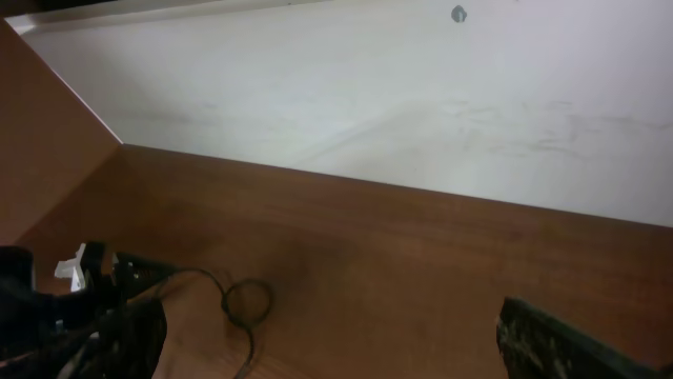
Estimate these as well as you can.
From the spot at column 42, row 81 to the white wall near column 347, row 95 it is 895 millimeters.
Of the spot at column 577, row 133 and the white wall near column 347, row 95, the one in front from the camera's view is the spot at column 577, row 133.
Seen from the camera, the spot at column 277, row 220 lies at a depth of 719 millimeters.
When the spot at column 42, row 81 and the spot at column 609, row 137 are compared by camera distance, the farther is the spot at column 42, row 81.
